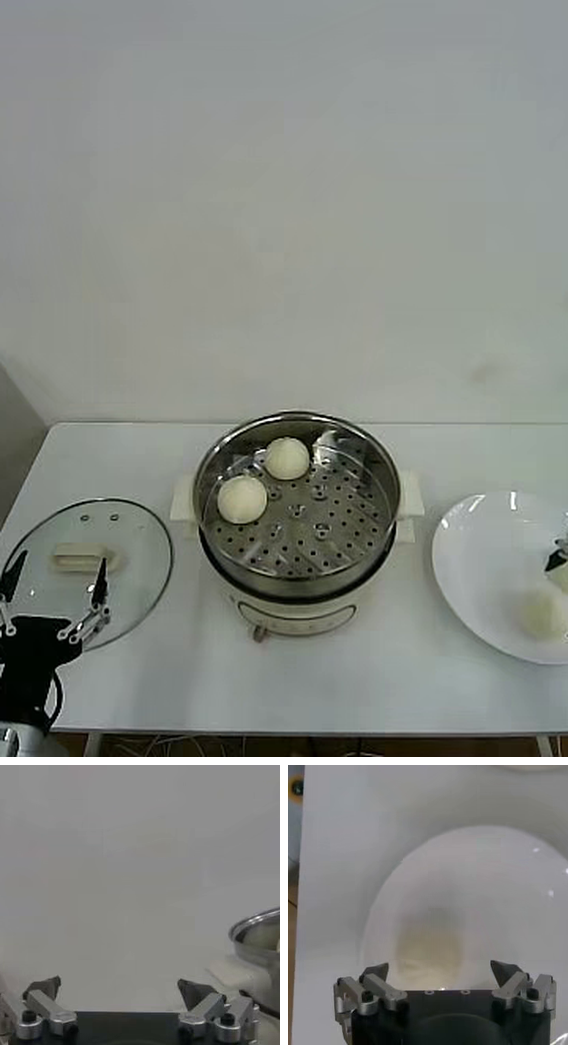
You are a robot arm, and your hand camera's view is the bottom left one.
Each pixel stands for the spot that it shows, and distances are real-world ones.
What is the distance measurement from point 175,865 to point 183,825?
0.09 metres

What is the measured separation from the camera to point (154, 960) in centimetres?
69.0

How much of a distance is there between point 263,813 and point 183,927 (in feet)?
0.98

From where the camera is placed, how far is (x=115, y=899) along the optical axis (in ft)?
2.21

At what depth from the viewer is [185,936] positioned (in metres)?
0.69

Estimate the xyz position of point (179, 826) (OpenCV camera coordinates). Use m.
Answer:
(0.082, -0.169, 0.667)

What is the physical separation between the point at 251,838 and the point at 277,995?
17.43 inches

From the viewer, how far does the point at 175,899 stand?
68.0cm

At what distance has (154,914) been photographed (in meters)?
0.68

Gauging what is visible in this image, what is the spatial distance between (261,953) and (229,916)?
1.223 ft

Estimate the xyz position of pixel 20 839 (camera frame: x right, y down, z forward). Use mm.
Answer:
(-268, -147, 652)

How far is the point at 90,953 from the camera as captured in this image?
68.2 centimetres

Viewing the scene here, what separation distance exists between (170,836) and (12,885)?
370 millimetres

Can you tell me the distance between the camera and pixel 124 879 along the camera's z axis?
0.67m

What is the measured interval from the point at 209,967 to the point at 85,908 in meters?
0.36

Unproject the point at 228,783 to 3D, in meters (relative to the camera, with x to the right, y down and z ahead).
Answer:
(0.186, -0.257, 0.664)

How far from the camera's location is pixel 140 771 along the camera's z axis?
653 millimetres

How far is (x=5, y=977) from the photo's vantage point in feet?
2.22
